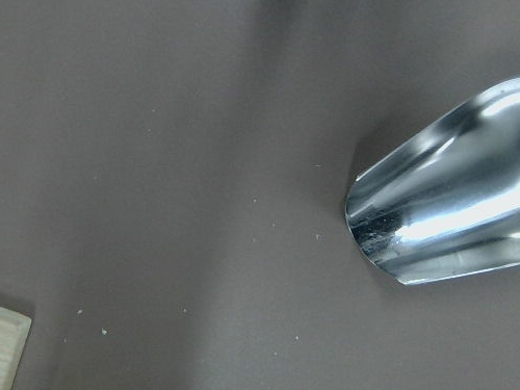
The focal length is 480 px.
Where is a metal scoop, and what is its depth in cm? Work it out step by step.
Position in the image: (467, 199)
Opposite edges: (449, 112), (482, 271)
Apparent size = √((482 - 449)² + (271 - 112)²) = 162 px
Actual size ≈ 9.3 cm
Depth = focal length × actual size / apparent size = 480 × 9.3 / 162 = 27.6 cm
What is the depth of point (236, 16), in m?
0.291
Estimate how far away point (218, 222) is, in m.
0.293
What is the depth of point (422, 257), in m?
0.279
